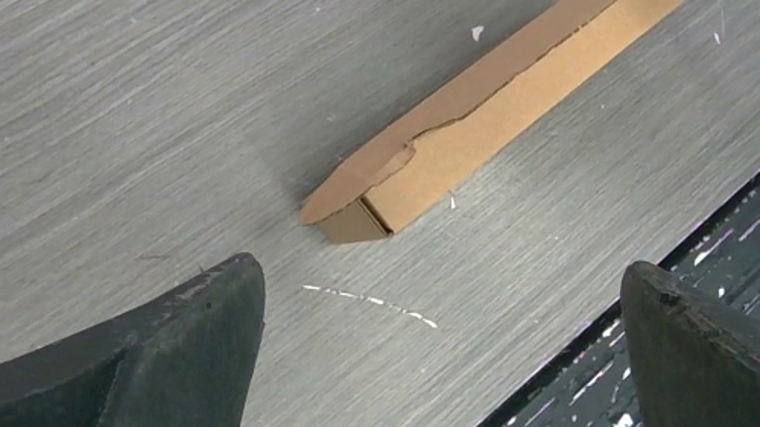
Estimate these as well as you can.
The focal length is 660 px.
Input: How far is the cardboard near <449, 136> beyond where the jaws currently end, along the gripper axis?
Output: 9.2 cm
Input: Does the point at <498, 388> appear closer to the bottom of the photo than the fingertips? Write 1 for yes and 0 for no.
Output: 1
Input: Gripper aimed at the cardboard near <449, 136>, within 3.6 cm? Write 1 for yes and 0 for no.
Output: 0
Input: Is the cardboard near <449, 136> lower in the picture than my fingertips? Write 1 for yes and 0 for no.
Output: 0
